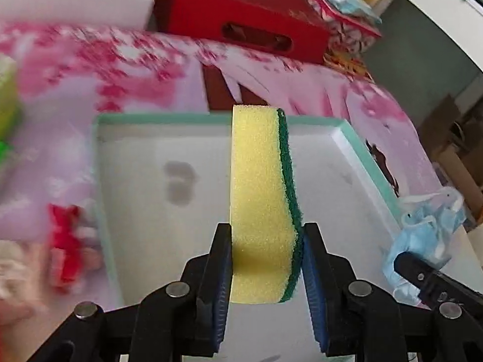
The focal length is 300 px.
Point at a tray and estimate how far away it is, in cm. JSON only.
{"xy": [147, 210], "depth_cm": 21.7}
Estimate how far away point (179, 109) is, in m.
0.30
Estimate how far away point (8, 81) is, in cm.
16.4
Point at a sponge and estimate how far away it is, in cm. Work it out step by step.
Position in the image: (263, 205)
Endpoints: (230, 204), (298, 204)
Apparent span = 298 - 230 = 68 px
Physical span ~ 2.9 cm
Depth = focal length * physical span / apparent span = 300 * 2.9 / 68 = 12.8 cm
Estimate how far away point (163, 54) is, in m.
0.34
